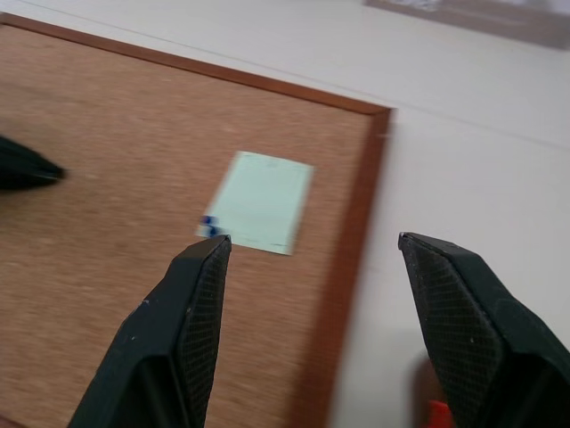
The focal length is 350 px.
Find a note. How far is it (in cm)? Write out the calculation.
Pixel: (262, 201)
Opposite edges: (218, 191), (301, 212)
Apparent span = √((301 − 218)² + (212 − 191)²) = 86 px
Real span ≈ 5.2 cm
Distance from the camera = focal length × real span / apparent span = 350 × 5.2 / 86 = 21.2 cm
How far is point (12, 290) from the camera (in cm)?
16.2
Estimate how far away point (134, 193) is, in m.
0.206
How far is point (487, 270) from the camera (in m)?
0.073
